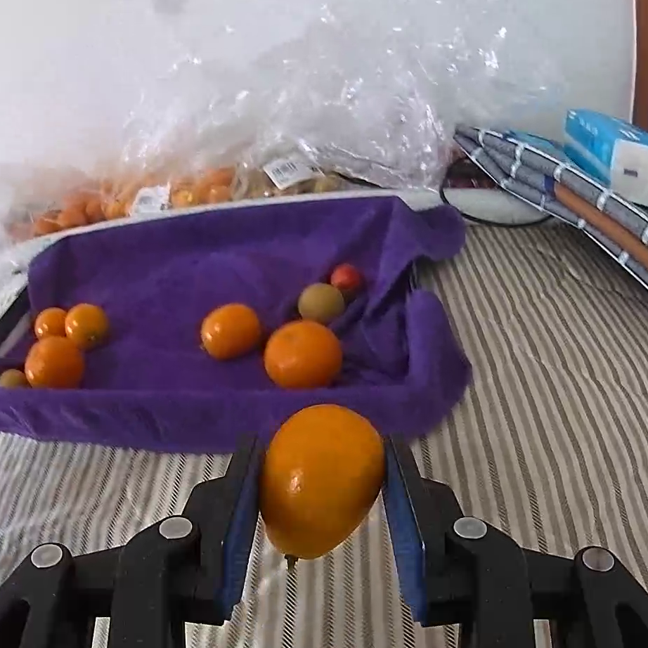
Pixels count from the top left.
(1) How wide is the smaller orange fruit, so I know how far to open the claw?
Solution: 3.0 cm
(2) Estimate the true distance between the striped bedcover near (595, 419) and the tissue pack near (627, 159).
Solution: 24.3 cm
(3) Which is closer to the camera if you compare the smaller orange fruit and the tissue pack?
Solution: the smaller orange fruit
